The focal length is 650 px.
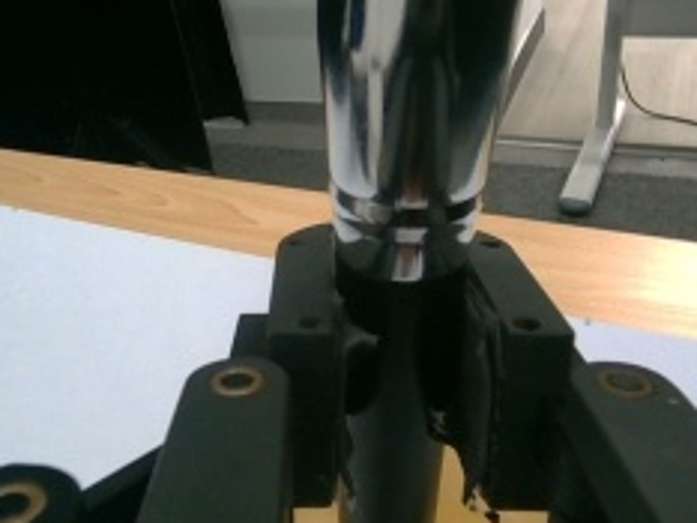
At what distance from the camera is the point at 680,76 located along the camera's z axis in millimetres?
1880

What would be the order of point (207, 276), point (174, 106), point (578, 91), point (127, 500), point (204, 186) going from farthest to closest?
point (578, 91), point (174, 106), point (204, 186), point (207, 276), point (127, 500)

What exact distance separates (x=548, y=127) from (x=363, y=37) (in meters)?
1.813

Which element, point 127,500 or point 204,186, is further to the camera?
point 204,186

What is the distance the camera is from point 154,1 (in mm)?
1276

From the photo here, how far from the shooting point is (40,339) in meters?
0.353

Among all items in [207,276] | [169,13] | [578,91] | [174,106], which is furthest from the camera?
[578,91]

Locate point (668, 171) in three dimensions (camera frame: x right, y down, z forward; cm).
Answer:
(74.6, -21.0, 153.5)

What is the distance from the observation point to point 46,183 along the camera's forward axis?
54.3cm

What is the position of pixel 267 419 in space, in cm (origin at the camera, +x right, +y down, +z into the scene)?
(-0.8, 1.6, 6.5)

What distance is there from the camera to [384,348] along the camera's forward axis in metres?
0.090

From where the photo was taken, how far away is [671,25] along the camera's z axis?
146.2 cm

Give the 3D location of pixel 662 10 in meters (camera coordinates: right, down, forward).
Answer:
(0.695, -0.558, 1.449)

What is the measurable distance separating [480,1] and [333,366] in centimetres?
4.4

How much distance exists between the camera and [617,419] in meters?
0.067

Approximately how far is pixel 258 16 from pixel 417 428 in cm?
186.3

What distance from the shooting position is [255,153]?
187.0 cm

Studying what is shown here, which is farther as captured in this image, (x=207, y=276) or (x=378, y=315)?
(x=207, y=276)

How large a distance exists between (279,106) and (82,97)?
0.641 metres

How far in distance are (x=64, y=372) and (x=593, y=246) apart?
298 millimetres

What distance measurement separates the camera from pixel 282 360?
0.253 ft

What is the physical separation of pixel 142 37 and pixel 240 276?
1132mm
